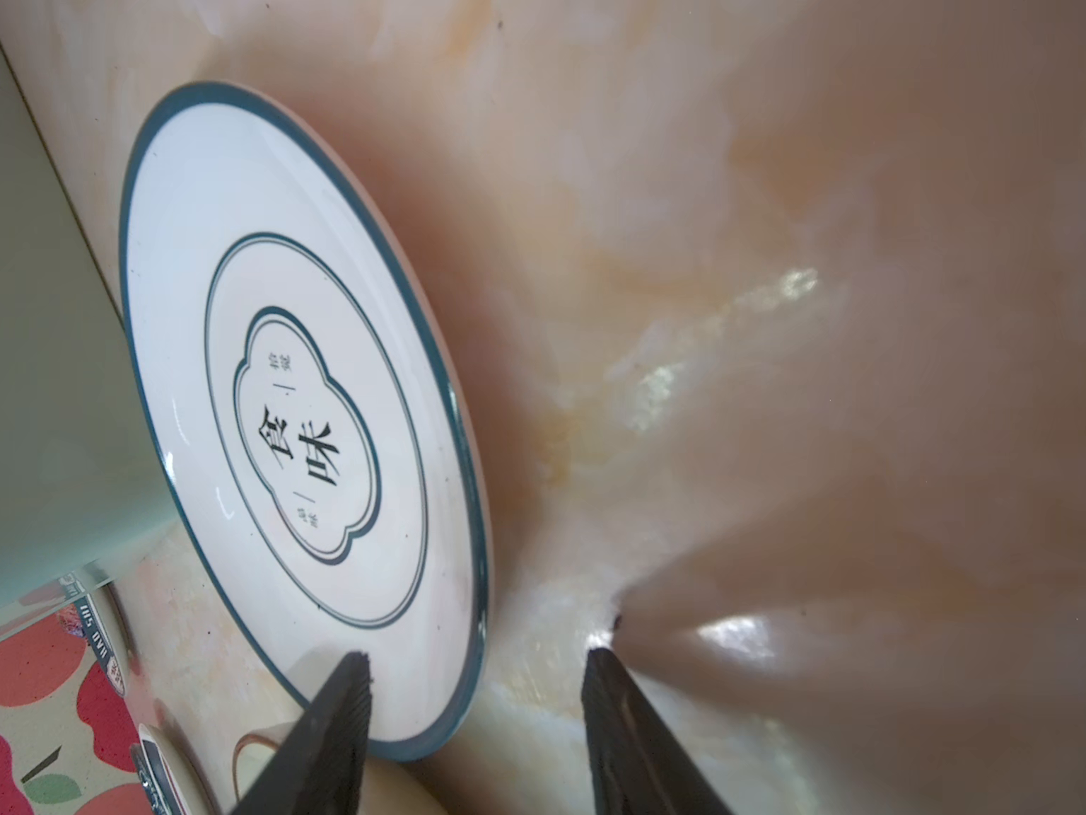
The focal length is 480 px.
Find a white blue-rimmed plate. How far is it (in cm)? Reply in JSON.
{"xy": [290, 361], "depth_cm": 14.1}
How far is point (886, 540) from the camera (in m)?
0.065
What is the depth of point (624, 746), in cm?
6.9
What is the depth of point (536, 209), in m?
0.085
